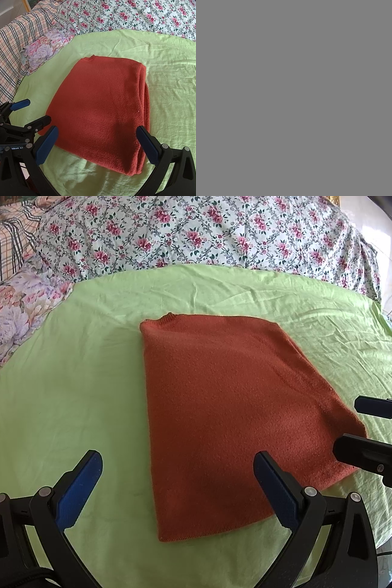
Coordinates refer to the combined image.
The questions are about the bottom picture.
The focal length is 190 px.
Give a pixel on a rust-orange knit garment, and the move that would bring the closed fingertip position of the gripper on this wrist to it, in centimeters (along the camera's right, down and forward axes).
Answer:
[227, 407], offset (4.3, -2.5, 5.4)

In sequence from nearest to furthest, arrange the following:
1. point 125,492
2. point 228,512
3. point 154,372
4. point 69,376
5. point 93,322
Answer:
point 228,512 < point 125,492 < point 154,372 < point 69,376 < point 93,322

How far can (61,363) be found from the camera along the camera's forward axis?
0.280 meters

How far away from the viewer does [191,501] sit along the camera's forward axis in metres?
0.135

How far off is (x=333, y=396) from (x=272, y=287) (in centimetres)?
38.7

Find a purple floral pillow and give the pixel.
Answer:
[6,326]

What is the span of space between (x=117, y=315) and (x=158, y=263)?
25.5 cm

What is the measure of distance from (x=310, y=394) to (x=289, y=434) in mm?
67

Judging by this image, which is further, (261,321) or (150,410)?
(261,321)

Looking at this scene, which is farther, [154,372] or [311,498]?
[154,372]

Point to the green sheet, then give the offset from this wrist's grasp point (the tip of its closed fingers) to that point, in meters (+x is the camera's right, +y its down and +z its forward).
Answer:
[61,389], offset (-0.199, -0.047, 0.113)

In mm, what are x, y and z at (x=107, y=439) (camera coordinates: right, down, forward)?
(-101, 55, 193)

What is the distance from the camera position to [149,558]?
11.5cm

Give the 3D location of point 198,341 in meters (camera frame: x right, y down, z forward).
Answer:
(0.004, -0.070, 0.251)

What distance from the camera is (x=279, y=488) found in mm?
79

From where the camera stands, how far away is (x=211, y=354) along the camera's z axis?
0.738 ft

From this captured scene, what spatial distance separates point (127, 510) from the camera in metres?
0.145

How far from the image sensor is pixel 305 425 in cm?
17.3

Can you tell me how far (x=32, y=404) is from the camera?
217 millimetres

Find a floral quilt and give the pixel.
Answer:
[212,232]

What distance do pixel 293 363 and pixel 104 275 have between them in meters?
0.588
